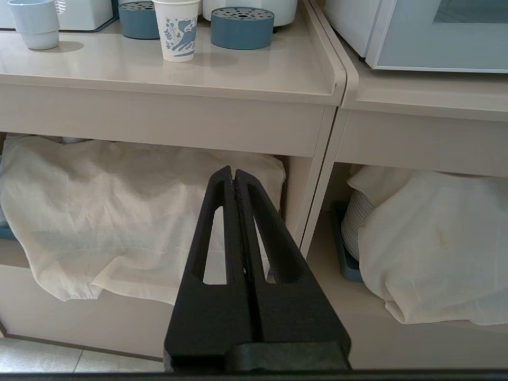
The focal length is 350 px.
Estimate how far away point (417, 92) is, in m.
0.493
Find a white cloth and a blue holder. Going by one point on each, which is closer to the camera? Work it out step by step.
White cloth: at (103, 197), depth ≈ 80.3 cm
Blue holder: at (242, 24), depth ≈ 61.5 cm
Comparison: 61.5 < 80.3
Answer: blue holder
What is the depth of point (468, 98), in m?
0.480
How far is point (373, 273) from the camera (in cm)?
77.7
